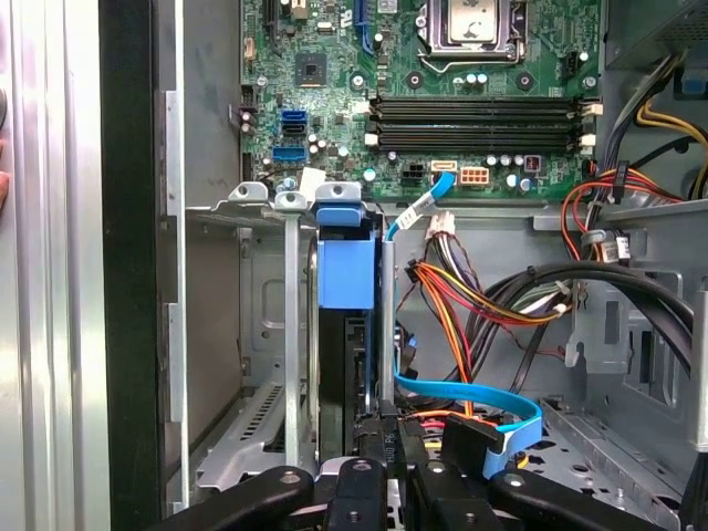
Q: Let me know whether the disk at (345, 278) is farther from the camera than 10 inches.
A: No.
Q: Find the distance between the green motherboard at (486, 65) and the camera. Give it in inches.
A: 11.9 inches.
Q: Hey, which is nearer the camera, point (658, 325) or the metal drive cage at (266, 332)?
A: Point (658, 325).
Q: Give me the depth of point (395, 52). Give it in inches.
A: 12.0 inches.
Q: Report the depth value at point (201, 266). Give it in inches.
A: 9.7 inches.
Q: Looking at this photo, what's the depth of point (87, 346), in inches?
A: 13.3 inches.
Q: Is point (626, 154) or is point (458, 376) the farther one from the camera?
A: Point (626, 154).
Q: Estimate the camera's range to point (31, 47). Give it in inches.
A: 12.9 inches.
